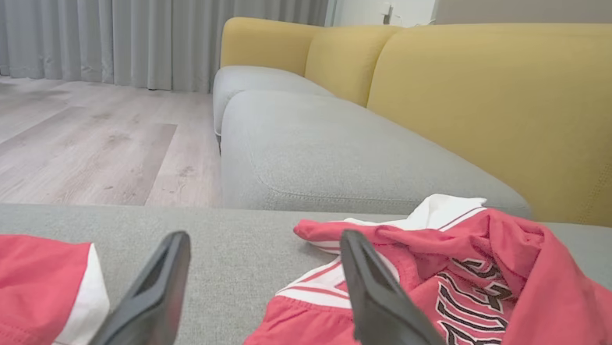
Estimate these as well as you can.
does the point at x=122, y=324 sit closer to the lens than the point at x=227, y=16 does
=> yes
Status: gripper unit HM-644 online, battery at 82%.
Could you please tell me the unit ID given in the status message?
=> It is HM-644.
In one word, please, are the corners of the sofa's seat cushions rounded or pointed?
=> Rounded
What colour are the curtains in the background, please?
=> They are grey.
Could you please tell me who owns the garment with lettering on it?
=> Sorry, the photo can't show that.
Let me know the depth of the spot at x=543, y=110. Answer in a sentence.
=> The spot at x=543, y=110 sits about 2.8 feet away.
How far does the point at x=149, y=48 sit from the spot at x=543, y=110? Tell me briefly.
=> About 10.7 feet apart.
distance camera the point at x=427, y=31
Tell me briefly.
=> Roughly 4.7 feet from the viewpoint.
